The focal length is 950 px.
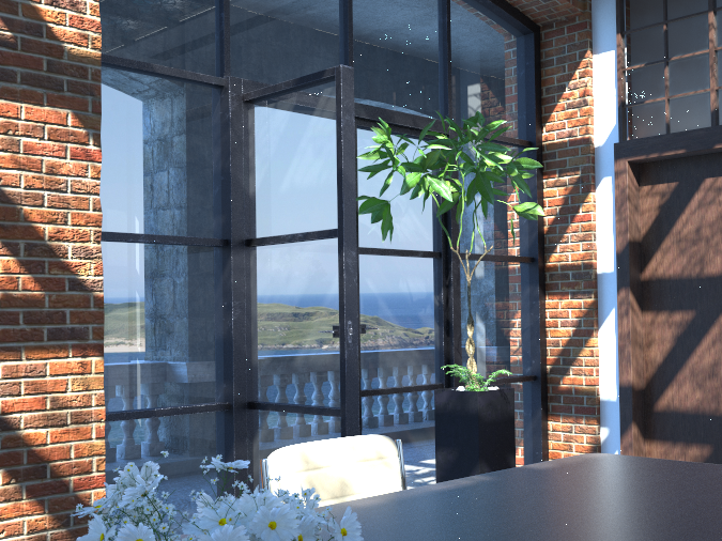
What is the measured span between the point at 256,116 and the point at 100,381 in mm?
1692

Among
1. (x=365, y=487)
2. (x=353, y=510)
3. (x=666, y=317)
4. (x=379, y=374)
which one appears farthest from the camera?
(x=666, y=317)

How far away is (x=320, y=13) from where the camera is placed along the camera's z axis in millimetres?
5441

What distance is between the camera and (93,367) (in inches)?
152

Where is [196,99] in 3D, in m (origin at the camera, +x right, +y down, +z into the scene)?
(-0.82, -0.86, 4.84)

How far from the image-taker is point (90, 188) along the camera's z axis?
390cm

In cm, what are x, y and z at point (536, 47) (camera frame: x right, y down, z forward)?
(125, -158, 672)

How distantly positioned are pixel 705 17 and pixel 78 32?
385cm

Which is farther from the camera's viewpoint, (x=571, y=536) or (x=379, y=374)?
(x=379, y=374)

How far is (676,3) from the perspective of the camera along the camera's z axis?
5.99 metres

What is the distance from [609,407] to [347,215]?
113 inches

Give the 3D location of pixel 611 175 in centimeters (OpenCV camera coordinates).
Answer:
(169, -64, 636)

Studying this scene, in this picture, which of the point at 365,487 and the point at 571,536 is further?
the point at 365,487

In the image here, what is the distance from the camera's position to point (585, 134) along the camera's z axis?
6453 millimetres

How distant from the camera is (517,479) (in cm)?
273

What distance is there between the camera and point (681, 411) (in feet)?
19.6

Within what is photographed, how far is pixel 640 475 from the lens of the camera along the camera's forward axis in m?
2.75

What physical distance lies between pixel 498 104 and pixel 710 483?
14.1 feet

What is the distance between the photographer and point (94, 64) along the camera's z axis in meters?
3.94

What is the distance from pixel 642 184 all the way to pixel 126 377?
3.61 meters

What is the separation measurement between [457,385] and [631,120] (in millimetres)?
2097

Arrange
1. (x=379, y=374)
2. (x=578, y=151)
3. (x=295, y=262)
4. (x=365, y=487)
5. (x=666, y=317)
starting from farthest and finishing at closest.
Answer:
(x=578, y=151), (x=666, y=317), (x=379, y=374), (x=295, y=262), (x=365, y=487)

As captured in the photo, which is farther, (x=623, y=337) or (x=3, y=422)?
(x=623, y=337)
